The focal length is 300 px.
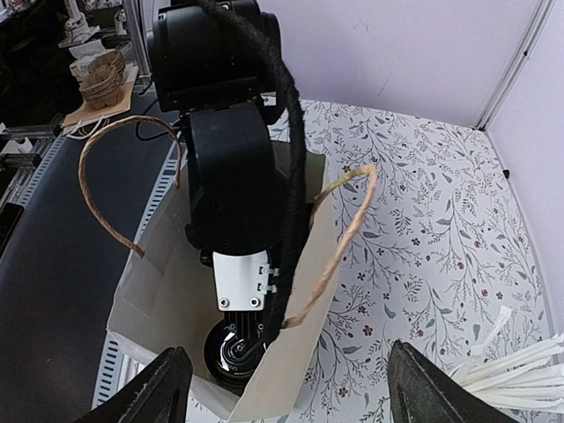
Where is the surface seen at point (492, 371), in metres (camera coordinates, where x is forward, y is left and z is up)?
(0.272, -0.259, -0.201)

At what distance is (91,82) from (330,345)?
82.8 centimetres

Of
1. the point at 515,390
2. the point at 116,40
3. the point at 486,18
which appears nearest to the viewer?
the point at 515,390

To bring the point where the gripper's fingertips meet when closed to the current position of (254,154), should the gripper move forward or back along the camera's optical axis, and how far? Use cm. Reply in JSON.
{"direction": "forward", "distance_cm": 3.7}

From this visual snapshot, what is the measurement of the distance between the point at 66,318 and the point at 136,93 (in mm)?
622

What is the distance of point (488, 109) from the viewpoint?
731mm

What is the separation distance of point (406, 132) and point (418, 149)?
0.202 feet

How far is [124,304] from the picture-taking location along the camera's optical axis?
0.228 metres

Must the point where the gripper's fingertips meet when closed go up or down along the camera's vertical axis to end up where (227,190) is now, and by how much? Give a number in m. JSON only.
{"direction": "up", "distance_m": 0.061}

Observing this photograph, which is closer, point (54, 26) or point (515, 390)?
point (515, 390)

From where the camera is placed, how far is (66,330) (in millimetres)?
391

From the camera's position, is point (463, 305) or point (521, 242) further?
point (521, 242)

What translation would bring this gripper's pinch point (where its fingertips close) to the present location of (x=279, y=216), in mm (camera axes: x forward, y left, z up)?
(63, 3, 49)

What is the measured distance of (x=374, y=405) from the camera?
367 millimetres

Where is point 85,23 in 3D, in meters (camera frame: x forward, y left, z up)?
(0.934, 0.863, 0.809)

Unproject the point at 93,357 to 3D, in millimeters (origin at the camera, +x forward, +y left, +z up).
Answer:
(375, 304, -237)

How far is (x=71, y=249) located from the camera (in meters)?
0.476

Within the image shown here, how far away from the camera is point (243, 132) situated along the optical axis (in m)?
0.136

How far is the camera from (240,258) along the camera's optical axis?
0.759ft

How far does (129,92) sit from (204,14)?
73.2 centimetres

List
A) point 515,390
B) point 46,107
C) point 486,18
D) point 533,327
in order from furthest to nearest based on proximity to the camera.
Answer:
1. point 46,107
2. point 486,18
3. point 533,327
4. point 515,390

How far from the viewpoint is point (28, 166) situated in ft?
1.905

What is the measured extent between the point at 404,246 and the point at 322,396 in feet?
0.987

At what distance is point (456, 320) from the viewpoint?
1.448 ft

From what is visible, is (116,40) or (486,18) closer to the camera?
(486,18)

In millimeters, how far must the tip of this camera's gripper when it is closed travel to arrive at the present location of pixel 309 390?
358

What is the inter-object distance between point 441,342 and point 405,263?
0.516ft
